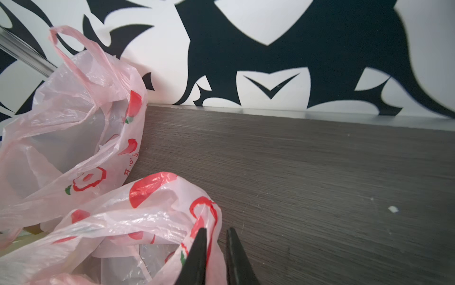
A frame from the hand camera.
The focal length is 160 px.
Exercise: find the lateral displacement from the fingertips to the bag located at (62, 138). Answer in metres. left 0.304 m
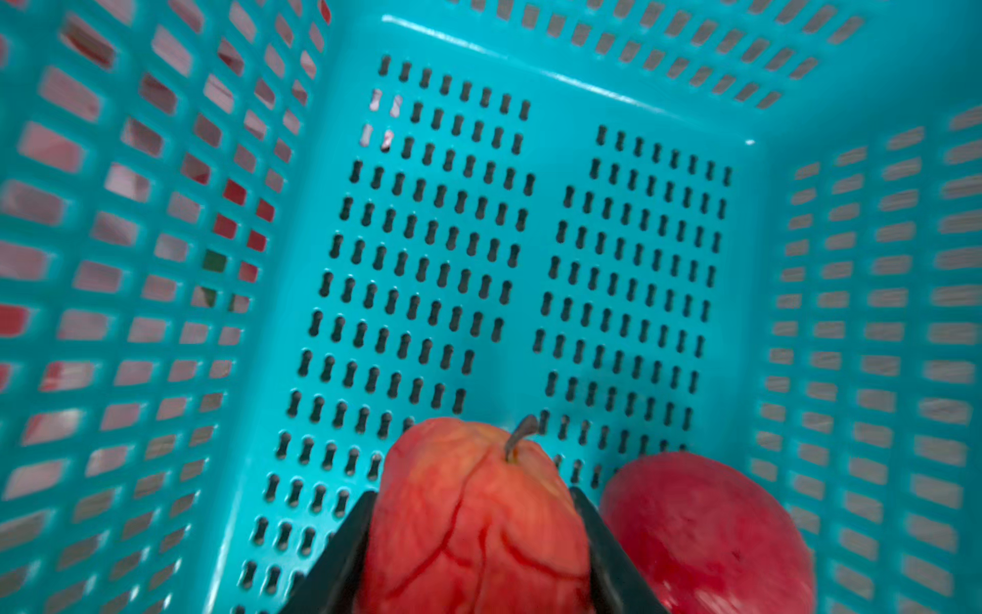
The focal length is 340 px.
Exercise: find the lateral displacement from the fingertips to the teal basket located at (629, 220). Answer in metres. right 0.066 m
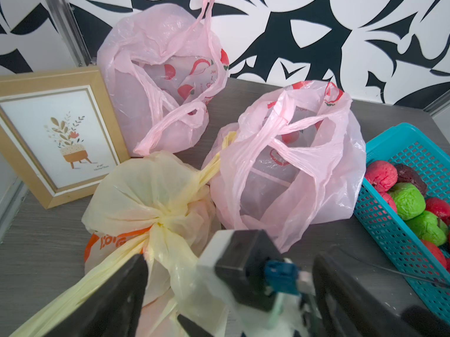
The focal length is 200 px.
Exercise: find the lateral displacement from the fingertips to the yellow bag located at (151, 200). Answer in metres. left 0.091 m
